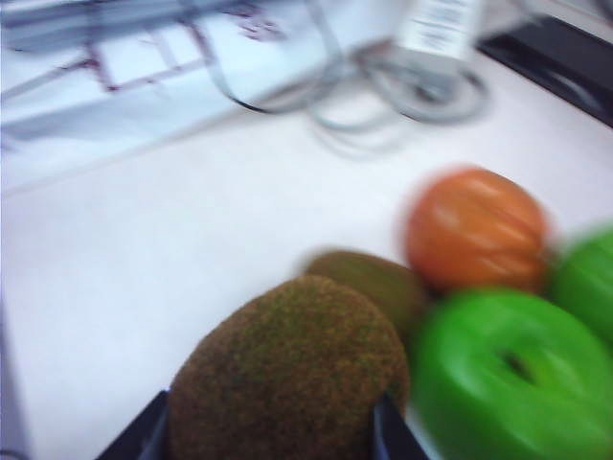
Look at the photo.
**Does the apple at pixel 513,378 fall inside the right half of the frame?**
Yes.

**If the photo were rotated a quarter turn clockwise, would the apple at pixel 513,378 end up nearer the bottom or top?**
Bottom.

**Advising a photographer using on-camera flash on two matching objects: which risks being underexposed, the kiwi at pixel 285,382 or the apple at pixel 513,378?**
The apple.

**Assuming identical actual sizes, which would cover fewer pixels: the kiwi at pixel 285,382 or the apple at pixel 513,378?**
The apple.

